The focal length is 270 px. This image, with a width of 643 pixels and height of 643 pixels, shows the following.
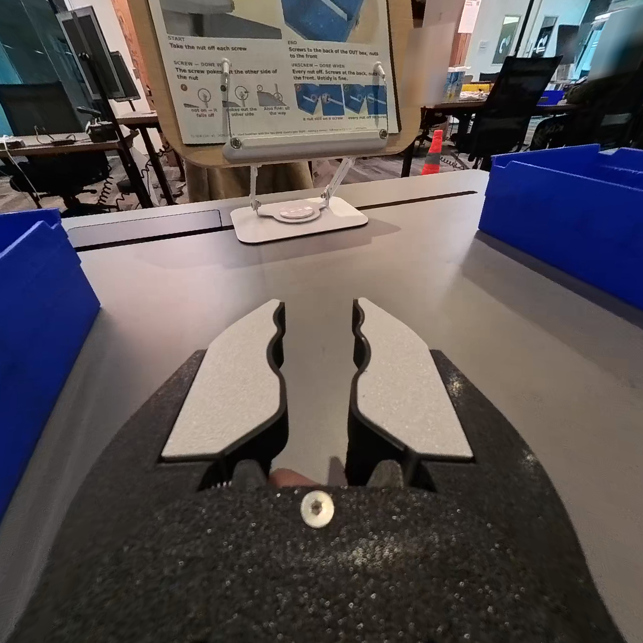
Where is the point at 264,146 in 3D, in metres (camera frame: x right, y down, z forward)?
(-0.067, -0.205, 0.316)

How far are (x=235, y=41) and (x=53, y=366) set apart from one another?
0.39 m

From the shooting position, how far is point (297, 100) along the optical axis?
0.34 meters

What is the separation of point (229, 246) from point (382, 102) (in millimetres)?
293

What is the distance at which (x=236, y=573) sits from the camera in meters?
0.04

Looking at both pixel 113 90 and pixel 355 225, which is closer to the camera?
pixel 355 225

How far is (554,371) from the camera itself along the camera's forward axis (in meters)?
0.22

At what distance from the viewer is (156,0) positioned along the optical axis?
0.28 meters

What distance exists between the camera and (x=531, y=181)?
0.33m

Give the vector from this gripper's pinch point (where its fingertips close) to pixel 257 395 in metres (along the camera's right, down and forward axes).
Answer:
(-0.017, 0.030, -0.067)

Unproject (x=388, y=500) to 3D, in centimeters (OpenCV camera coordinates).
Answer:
(1.2, 3.3, 5.0)

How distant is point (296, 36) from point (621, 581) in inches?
21.05

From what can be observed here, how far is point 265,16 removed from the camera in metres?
0.31

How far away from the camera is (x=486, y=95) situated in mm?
2300

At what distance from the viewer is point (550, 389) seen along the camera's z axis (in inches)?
8.24

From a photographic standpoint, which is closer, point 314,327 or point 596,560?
point 596,560

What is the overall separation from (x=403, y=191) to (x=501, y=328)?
45.3 cm

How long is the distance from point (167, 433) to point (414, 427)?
61 mm

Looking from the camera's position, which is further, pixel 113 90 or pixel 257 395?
pixel 113 90

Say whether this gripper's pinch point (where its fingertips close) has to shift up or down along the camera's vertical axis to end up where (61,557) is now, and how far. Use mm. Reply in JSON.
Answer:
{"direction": "down", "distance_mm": 50}

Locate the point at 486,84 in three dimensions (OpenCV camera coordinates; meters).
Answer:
(1.530, -2.196, 2.497)

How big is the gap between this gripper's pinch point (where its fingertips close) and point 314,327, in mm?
127

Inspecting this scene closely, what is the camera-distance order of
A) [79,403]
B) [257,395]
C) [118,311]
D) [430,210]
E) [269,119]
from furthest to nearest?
[430,210] → [269,119] → [118,311] → [79,403] → [257,395]

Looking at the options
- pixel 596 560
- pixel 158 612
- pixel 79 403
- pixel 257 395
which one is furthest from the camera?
pixel 79 403

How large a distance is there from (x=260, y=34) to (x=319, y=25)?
7.6 cm

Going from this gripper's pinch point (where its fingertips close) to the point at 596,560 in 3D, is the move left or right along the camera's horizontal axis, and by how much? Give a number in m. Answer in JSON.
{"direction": "right", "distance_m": 0.139}

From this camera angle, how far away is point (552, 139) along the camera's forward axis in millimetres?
2858
